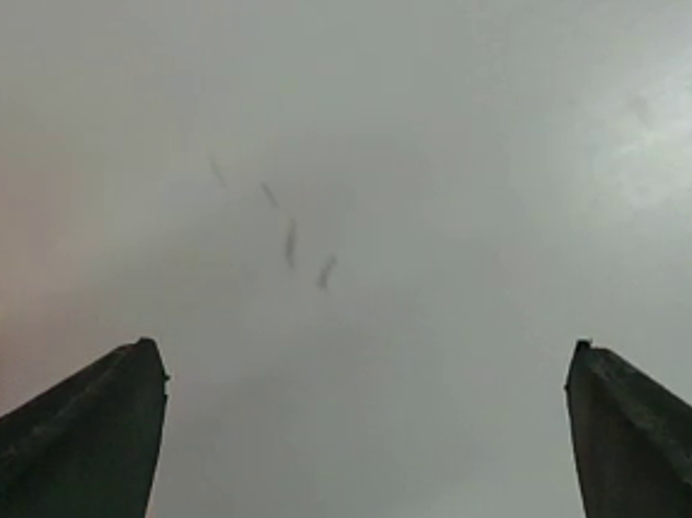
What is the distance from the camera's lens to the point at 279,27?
353mm

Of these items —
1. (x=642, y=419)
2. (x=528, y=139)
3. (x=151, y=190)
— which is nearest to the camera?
(x=642, y=419)

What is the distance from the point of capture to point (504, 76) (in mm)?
341

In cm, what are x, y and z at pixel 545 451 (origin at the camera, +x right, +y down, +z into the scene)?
(7.4, 7.1, 34.8)

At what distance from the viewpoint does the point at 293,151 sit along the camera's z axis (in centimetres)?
35.6

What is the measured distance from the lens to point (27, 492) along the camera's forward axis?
10.1cm

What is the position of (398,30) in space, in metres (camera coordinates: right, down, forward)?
(0.019, -0.084, 0.346)

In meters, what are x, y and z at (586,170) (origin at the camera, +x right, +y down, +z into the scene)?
(0.087, -0.032, 0.338)

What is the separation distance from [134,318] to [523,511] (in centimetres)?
16.5

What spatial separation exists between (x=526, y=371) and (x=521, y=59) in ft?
0.37

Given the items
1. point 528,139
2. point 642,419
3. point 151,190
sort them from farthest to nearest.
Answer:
point 151,190, point 528,139, point 642,419

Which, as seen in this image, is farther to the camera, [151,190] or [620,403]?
[151,190]

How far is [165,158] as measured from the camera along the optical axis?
364 mm

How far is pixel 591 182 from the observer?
33.8cm

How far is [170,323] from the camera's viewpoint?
36.9 centimetres

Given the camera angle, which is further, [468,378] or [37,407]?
[468,378]

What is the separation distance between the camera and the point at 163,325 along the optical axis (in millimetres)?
369

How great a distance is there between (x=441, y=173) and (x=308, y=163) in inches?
1.96

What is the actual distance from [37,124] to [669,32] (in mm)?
239

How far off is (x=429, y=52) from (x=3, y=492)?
0.906 ft

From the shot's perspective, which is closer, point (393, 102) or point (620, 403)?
point (620, 403)

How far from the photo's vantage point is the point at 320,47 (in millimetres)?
351

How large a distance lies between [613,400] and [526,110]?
0.24 m
